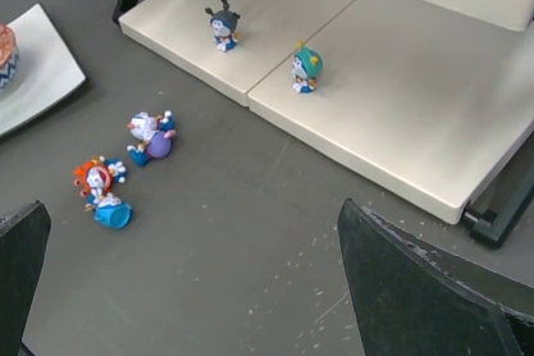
[request] Suppose a hand presses on the camera-view right side of the orange-headed toy at pixel (100, 183) and shoves it sideways; will the orange-headed toy at pixel (100, 183) go toward the gripper or away from the gripper? Answer in JSON.
[reply] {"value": "away from the gripper"}
[request] Suppose the dark figurine at pixel (226, 26) and the orange-headed toy at pixel (100, 183) swapped positions. From the camera's view, which side of the orange-headed toy at pixel (100, 183) would the dark figurine at pixel (226, 26) sit on, left or right? Answer in JSON.
[reply] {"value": "left"}
[request] With scissors working down from the picture's top, which of the dark figurine at pixel (226, 26) or the orange-headed toy at pixel (100, 183) do they reach first? Answer in JSON.
[reply] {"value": "the dark figurine"}
[request] If your eyes travel up the frame, which of the dark figurine at pixel (226, 26) or the orange-headed toy at pixel (100, 183) is the final one they meet? Answer in JSON.
[reply] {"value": "the dark figurine"}
